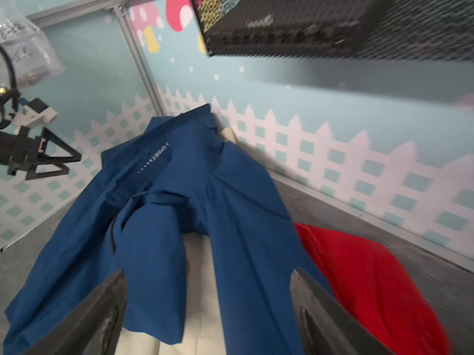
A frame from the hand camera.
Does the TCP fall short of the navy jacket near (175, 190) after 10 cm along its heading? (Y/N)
Y
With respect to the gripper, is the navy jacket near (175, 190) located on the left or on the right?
left
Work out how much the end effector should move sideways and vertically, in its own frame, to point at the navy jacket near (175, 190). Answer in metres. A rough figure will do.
left by 0.07, down by 0.11
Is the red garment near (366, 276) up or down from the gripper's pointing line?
down
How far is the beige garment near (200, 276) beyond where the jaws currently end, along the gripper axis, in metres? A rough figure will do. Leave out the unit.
0.14
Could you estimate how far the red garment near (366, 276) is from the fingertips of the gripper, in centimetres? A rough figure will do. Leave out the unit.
31
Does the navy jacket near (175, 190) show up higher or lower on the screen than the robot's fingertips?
higher
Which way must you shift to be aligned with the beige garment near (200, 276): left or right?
left
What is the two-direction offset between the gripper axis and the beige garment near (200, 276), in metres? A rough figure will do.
left by 0.01, down by 0.17
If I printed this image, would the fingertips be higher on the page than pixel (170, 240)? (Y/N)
N
